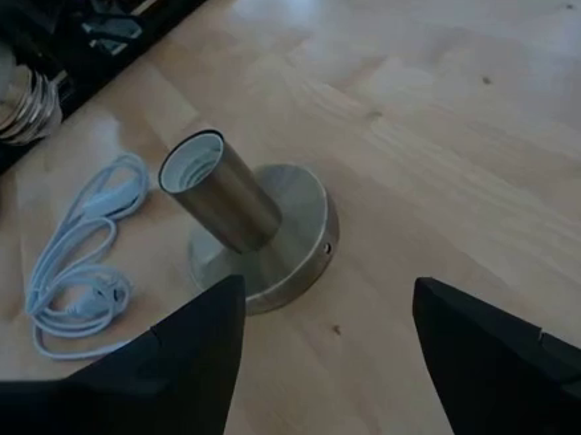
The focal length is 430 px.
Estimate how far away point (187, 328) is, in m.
0.074
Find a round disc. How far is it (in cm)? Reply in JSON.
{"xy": [279, 268], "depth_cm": 23.1}
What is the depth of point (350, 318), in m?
0.214
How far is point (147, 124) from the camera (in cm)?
44.2
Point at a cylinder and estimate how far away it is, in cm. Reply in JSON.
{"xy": [208, 181], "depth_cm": 20.4}
